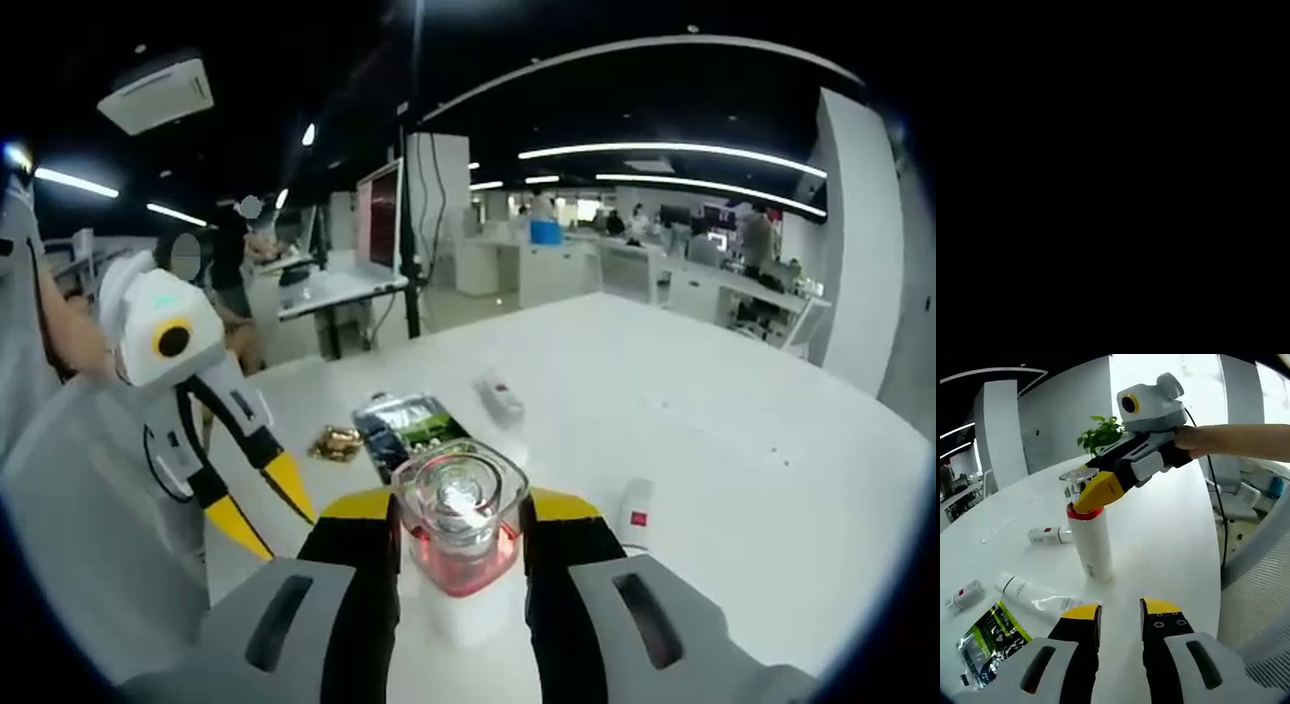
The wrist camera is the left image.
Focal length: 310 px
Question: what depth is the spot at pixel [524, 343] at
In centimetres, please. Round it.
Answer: 63

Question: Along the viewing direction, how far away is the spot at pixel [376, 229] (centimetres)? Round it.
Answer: 66

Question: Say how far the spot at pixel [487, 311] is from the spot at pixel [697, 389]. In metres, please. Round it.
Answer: 2.86

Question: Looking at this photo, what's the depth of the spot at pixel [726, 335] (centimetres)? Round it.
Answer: 64

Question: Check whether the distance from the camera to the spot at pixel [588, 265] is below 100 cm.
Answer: no

